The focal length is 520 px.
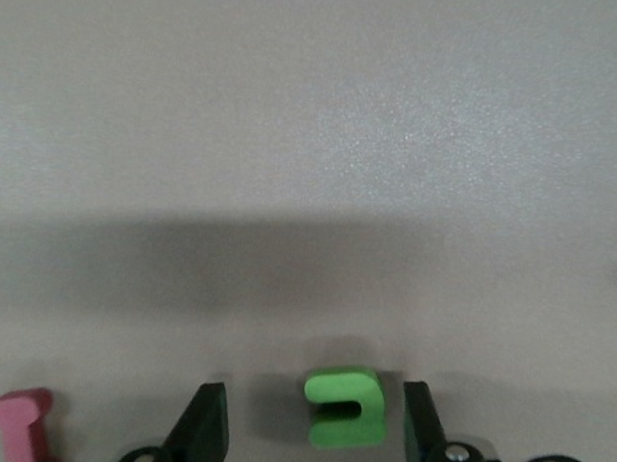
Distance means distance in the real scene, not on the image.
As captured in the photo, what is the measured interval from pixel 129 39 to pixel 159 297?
0.082 metres

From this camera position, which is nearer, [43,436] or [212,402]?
[212,402]

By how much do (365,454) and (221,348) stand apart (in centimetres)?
5.8

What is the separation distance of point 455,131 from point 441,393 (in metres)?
0.083

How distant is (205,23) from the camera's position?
0.162 metres

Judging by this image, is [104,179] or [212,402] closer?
[212,402]

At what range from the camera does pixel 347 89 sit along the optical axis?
159mm

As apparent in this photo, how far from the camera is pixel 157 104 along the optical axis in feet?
0.540

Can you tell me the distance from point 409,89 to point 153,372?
0.121 m

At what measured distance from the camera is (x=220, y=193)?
0.165 meters

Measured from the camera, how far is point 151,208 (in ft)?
0.548

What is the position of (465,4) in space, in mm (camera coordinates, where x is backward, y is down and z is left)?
(-154, -70, -49)

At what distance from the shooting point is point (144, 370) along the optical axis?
17.1cm

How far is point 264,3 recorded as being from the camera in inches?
6.29

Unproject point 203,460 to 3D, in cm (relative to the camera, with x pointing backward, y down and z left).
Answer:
(-13.7, 5.9, 2.7)

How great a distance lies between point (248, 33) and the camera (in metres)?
0.161

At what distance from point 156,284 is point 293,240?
1.81 inches

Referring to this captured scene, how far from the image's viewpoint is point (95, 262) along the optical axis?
0.556 feet

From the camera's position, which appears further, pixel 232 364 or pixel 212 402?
pixel 232 364

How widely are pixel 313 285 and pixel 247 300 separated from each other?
22mm

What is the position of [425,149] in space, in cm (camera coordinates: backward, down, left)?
(-15.8, -2.5, -3.7)
